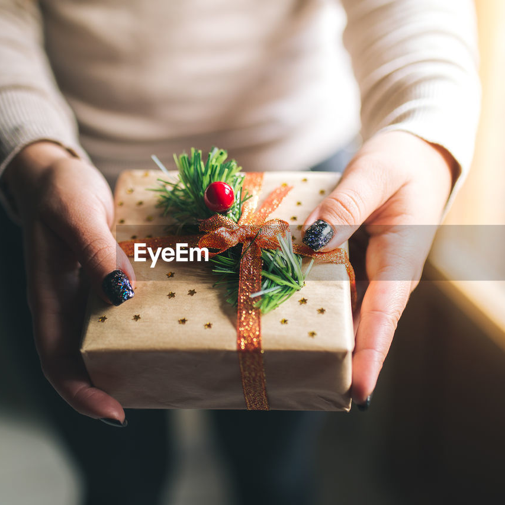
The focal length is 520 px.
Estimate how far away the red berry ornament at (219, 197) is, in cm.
45.3
